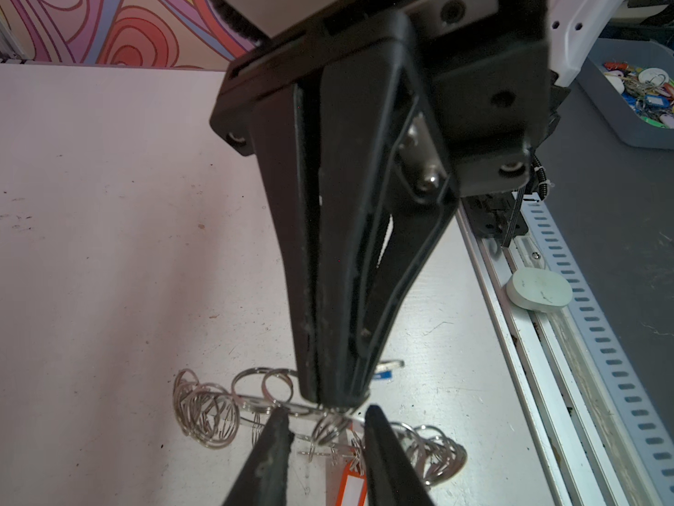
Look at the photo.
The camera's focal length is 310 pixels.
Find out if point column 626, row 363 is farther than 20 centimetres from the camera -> Yes.
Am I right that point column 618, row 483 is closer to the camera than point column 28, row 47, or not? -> Yes.
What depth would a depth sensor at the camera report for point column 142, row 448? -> 25.1 centimetres.
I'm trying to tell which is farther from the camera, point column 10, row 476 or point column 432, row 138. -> Point column 10, row 476.
